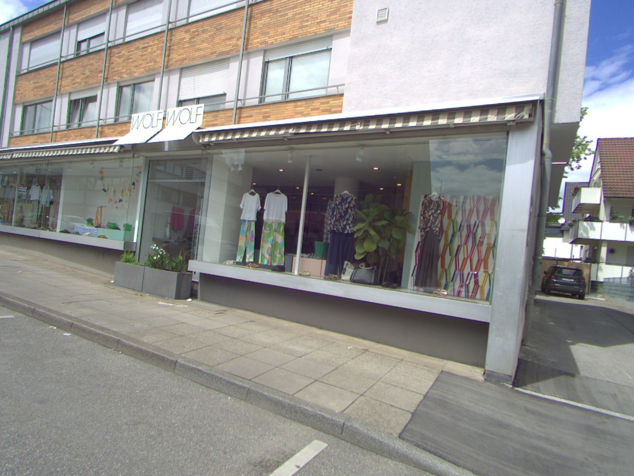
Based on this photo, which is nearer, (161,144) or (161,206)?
(161,144)

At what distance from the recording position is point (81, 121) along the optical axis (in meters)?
15.2

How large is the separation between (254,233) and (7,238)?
10.2 meters

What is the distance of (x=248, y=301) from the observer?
23.8ft

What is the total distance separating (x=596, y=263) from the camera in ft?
95.2

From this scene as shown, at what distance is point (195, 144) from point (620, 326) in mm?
12253

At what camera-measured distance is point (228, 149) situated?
799 cm

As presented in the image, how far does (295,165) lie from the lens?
798 centimetres

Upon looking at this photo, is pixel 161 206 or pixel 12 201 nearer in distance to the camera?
pixel 161 206

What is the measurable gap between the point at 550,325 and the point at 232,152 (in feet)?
29.1

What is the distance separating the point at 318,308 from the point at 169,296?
3114 mm

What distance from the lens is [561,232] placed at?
1645 inches

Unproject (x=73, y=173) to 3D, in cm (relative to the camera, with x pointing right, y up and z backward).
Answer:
(-738, 187, -1151)

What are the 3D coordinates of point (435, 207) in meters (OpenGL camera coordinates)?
(1.81, 0.45, -6.13)

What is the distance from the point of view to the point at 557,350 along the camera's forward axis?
7.07 metres

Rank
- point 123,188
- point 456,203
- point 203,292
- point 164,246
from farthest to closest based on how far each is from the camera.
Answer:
point 123,188 > point 164,246 > point 203,292 > point 456,203

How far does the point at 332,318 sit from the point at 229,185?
364cm

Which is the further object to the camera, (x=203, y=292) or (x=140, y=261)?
(x=140, y=261)

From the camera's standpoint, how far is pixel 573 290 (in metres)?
21.4

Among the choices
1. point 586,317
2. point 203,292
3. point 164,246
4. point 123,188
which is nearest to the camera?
point 203,292

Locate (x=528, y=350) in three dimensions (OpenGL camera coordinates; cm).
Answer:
(351, -180, -666)

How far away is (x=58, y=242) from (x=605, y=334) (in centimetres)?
1451

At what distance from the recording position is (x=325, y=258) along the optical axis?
717cm
